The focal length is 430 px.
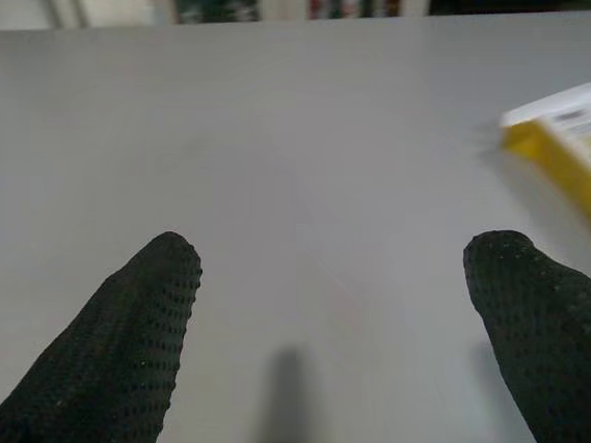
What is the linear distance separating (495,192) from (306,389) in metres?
0.169

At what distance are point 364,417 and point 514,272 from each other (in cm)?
8.7

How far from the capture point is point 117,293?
7.2cm

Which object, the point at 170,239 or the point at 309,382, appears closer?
the point at 170,239

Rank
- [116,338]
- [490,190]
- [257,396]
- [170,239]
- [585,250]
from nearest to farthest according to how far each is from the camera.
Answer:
1. [116,338]
2. [170,239]
3. [257,396]
4. [585,250]
5. [490,190]

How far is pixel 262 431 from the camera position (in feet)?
0.462

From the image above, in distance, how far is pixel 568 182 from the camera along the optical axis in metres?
0.242

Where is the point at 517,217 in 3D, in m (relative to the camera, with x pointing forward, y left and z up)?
(0.229, -0.122, 0.002)

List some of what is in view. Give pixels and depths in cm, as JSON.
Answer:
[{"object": "carton", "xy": [587, 147], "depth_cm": 23.7}]

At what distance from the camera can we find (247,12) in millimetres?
1155

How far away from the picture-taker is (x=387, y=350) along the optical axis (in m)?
0.164

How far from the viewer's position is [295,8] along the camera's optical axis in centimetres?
106.0

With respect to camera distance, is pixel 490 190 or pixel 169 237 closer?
pixel 169 237

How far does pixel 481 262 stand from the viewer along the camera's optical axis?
93 mm

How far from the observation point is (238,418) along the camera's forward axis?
144 mm

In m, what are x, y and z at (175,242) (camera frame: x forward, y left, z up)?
(0.092, 0.026, -0.005)

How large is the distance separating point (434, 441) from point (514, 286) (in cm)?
8.1

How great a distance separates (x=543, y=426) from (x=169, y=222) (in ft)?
0.666
